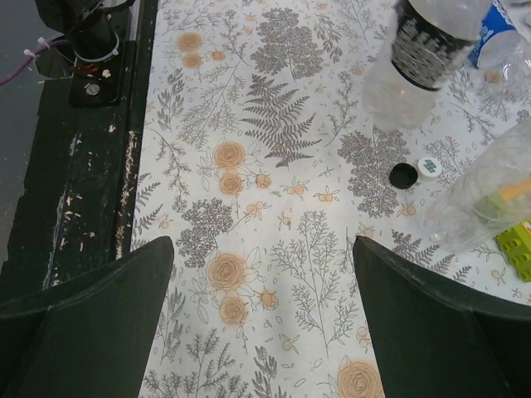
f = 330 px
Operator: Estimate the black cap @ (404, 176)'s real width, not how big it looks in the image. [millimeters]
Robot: 31 millimeters
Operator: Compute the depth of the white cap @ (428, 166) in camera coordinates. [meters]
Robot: 0.388 meters
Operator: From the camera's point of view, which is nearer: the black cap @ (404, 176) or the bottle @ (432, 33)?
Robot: the bottle
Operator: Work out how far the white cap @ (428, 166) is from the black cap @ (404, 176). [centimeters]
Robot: 3.2 centimeters
